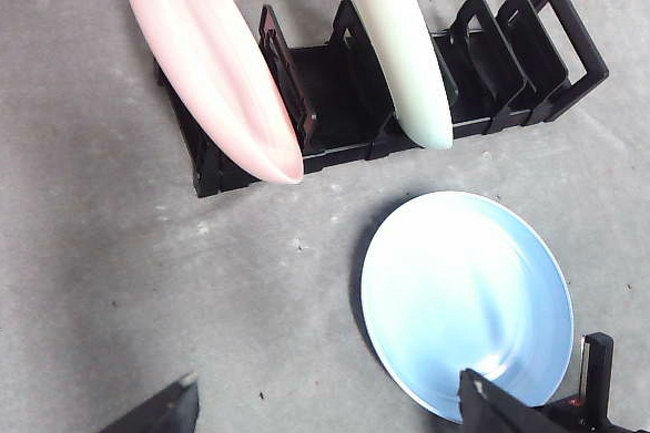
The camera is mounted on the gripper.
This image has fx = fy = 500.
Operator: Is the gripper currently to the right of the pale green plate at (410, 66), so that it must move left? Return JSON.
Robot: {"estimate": false}
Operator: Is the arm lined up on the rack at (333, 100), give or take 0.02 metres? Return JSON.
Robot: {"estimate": false}
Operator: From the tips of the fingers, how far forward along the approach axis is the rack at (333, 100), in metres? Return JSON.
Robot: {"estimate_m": 0.380}
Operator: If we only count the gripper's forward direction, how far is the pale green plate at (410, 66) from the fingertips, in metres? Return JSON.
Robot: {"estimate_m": 0.249}
